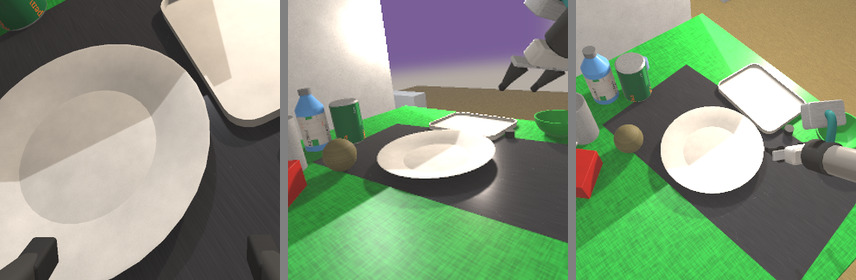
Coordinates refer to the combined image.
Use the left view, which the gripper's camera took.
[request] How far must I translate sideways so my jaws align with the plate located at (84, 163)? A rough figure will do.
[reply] Measured sideways from the fingers, the position of the plate located at (84, 163) is 8 centimeters to the left.
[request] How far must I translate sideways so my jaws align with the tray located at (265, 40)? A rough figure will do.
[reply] Measured sideways from the fingers, the position of the tray located at (265, 40) is 10 centimeters to the right.
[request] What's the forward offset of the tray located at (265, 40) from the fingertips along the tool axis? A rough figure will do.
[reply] The tray located at (265, 40) lies ahead of the gripper tips, along the gripper axis, by 24 centimeters.
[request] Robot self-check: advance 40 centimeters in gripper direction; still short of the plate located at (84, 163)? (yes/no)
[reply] no
